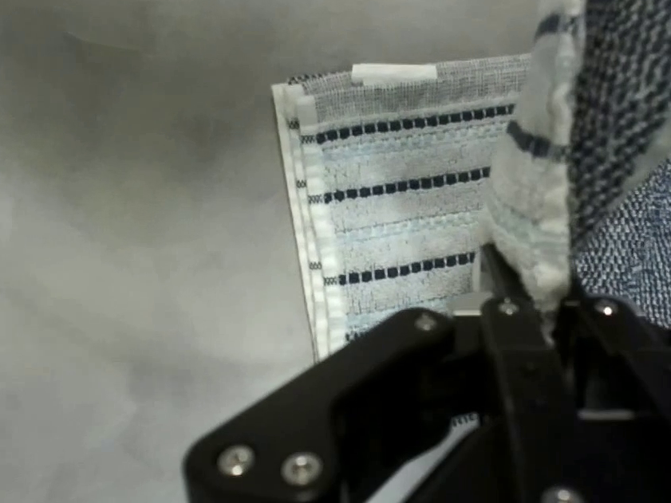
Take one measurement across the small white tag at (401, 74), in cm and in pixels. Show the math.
True size ≈ 4.2 cm
Edge pixels: (351, 74), (437, 74)
Size in the image = 437 - 351 = 86 px
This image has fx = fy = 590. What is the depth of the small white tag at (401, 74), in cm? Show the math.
Depth = focal length × true size / size in the image = 590 × 4.2 / 86 = 28.8 cm
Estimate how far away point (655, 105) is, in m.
0.126
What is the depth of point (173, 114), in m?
0.255
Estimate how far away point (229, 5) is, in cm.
25.8
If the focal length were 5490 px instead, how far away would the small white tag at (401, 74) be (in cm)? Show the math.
Depth = focal length × true size / size in the image = 5490 × 4.2 / 86 = 268.1 cm
